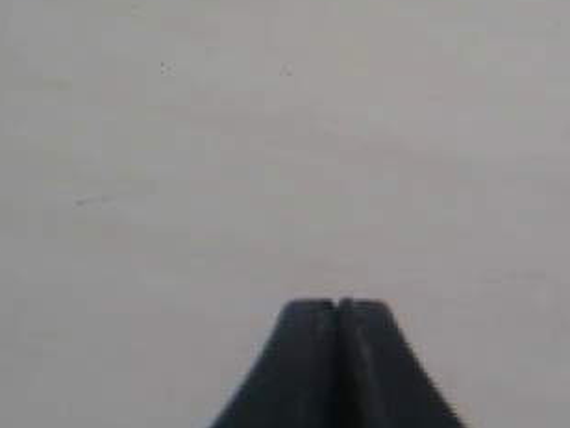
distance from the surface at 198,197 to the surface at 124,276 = 5.8 cm.
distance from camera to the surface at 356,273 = 39.0 cm.
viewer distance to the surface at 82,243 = 35.9 cm.
